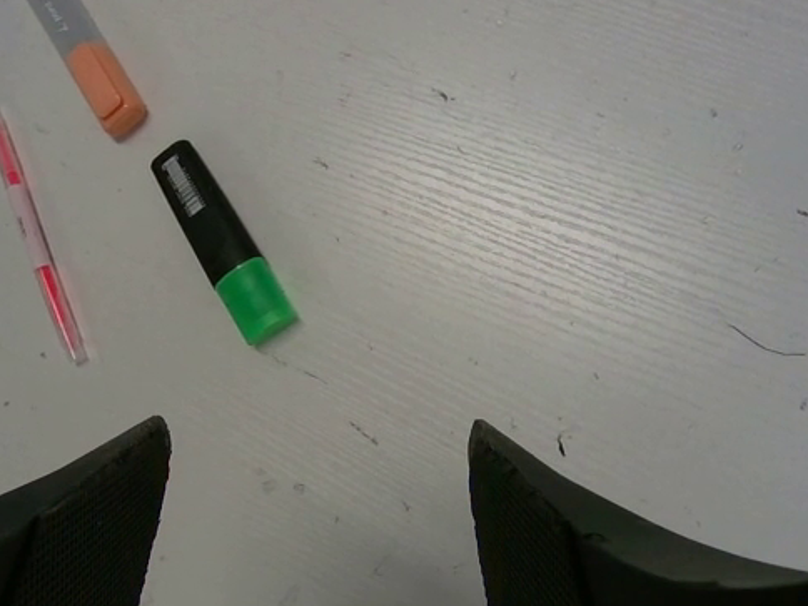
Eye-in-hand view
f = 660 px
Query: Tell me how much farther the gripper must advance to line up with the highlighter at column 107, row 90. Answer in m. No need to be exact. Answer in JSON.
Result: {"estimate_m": 0.22}
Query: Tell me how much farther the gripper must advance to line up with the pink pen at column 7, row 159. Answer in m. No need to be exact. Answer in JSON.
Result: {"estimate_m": 0.22}
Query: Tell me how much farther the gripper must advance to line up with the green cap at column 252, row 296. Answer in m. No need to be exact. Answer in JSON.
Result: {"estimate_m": 0.13}
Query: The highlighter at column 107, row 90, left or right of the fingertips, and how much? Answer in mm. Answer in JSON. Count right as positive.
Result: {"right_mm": -111}
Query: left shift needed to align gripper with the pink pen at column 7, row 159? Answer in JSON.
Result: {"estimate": true}
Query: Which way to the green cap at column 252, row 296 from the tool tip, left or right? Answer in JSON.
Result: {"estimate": "left"}
